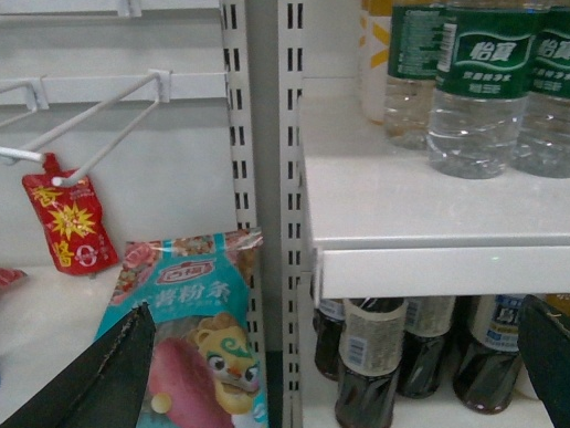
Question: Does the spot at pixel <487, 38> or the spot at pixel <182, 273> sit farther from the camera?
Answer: Looks like the spot at pixel <182, 273>.

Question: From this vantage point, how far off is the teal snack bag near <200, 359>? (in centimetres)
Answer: The depth is 44.0 cm.

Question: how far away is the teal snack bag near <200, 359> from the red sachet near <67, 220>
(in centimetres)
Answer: Roughly 31.1 cm.

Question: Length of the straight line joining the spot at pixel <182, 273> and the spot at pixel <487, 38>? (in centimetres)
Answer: ~43.6 cm

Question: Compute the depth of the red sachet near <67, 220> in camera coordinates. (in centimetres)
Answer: I'd say 61.8 cm.

